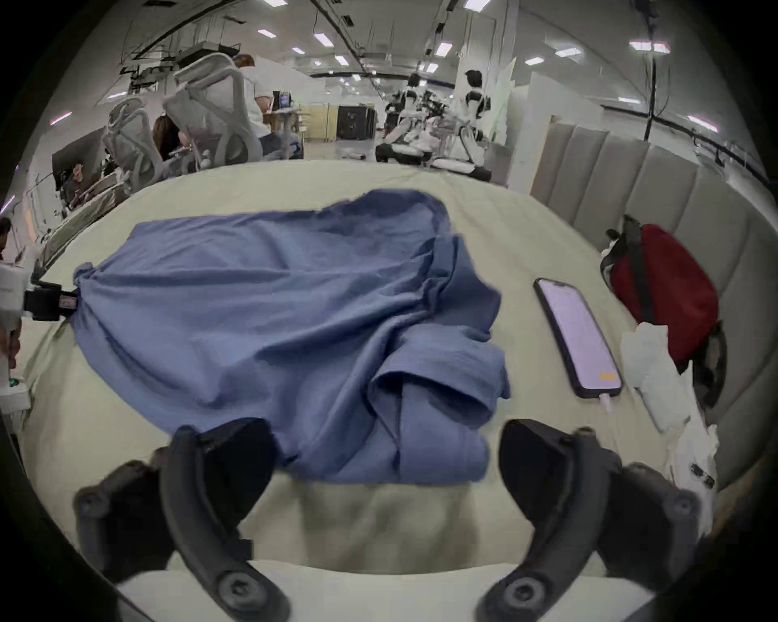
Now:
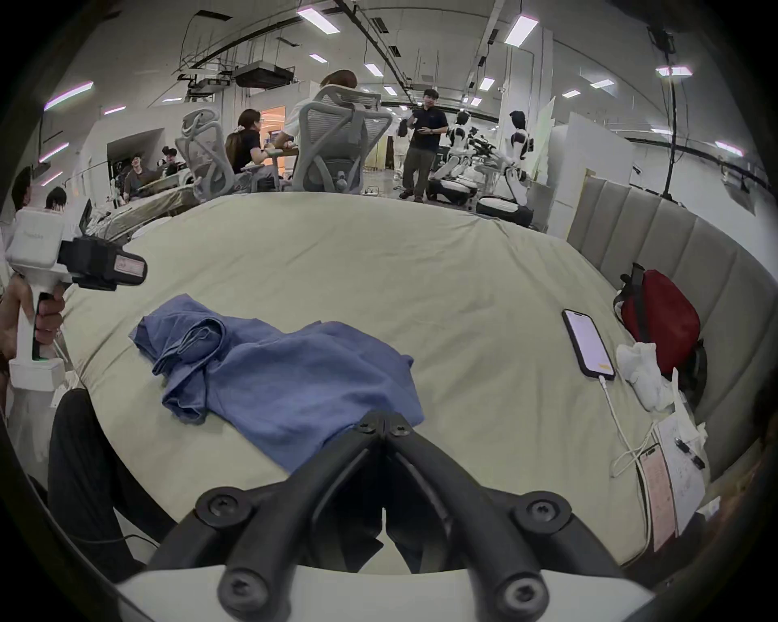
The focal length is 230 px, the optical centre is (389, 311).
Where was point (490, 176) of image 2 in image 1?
[445, 139]
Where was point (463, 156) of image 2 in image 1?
[416, 119]
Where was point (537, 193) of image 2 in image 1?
[495, 154]
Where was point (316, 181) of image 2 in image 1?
[239, 153]
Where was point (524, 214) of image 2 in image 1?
[481, 175]
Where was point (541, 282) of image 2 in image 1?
[501, 240]
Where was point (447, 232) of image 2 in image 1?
[370, 186]
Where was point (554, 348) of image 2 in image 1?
[527, 354]
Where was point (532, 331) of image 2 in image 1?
hidden
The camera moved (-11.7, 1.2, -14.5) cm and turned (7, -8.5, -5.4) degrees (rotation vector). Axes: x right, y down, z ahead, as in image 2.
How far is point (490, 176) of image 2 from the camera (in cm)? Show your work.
Same point in image 1: (445, 139)
Lens distortion: too large to triangulate
Estimated depth ≈ 291.7 cm
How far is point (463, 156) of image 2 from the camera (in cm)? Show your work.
Same point in image 1: (416, 119)
Lens distortion: too large to triangulate
Estimated depth ≈ 280.5 cm
